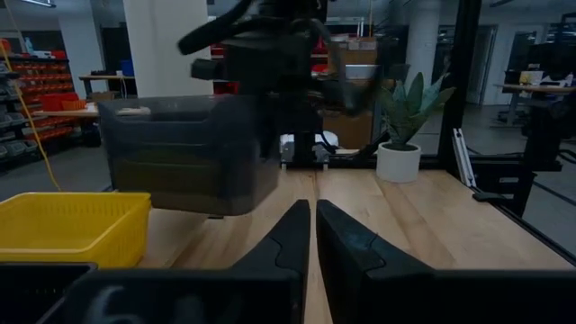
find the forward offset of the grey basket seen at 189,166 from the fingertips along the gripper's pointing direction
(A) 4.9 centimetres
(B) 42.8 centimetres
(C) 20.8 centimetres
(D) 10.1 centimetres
(C)

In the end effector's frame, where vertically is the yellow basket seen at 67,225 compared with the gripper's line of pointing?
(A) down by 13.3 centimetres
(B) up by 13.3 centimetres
(A)

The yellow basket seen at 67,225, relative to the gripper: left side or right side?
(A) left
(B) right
(A)

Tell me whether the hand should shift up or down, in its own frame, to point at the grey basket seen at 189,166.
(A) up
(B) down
(B)

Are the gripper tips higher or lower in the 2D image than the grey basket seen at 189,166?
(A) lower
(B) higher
(A)

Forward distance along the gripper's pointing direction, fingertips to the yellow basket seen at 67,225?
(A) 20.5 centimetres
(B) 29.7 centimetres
(A)

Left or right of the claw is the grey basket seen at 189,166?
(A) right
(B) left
(B)

